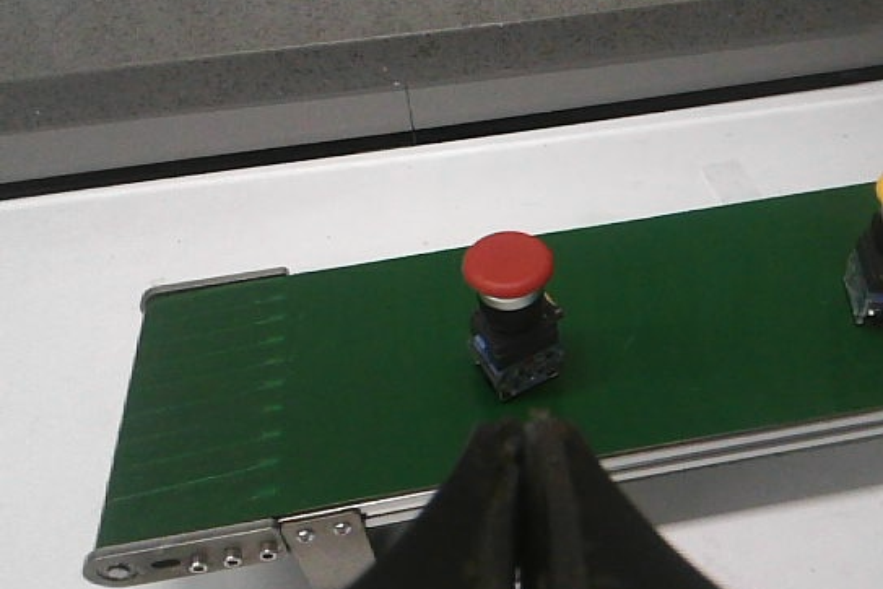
- Can you estimate how wide the red button actually is, in cm?
- 3.7 centimeters, roughly.
- Could you check which is nearer to the camera, the red button or the green conveyor belt?
- The red button is closest.
- how far the red button at pixel <508, 262> from the green conveyor belt at pixel <290, 392>
Report lengths in cm.
- Just about 13.1 centimeters.
